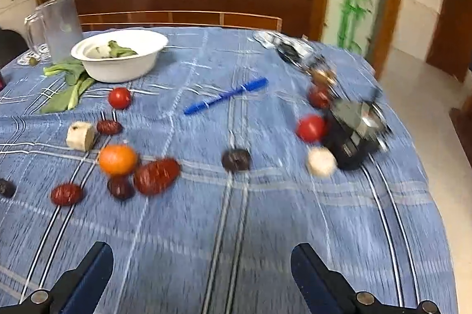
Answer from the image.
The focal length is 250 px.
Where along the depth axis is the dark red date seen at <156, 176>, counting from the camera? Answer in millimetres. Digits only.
211
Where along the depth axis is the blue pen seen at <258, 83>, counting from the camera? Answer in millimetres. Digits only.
331
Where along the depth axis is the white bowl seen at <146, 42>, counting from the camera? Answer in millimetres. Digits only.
376
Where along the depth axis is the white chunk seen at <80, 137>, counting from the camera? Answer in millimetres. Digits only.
241
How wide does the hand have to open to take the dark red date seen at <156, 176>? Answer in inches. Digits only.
1.1
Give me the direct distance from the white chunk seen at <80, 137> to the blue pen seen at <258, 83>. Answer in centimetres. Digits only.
24.2
